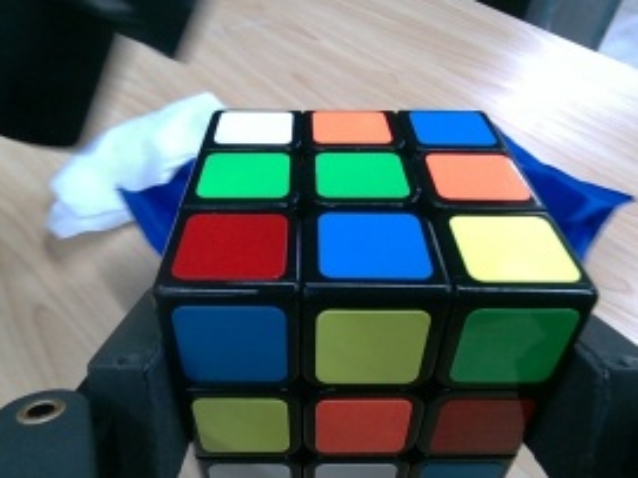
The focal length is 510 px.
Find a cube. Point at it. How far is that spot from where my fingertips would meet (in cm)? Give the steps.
Where the fingertips would meet: pixel (347, 319), depth ≈ 11.2 cm
Cube: pixel (363, 269), depth ≈ 6.8 cm
Ahead = object depth − fingertip depth = 6.8 − 11.2 = -4.4 cm
Right of the fingertips ≈ -0.1 cm
Down from the fingertips ≈ -1.0 cm
Total distance = √(ahead² + right² + down²) = √((-4.4)² + (-0.1)² + (-1.0)²) = 4.5 cm
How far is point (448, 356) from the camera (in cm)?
7.4
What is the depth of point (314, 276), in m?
0.07
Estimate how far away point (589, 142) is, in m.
0.34
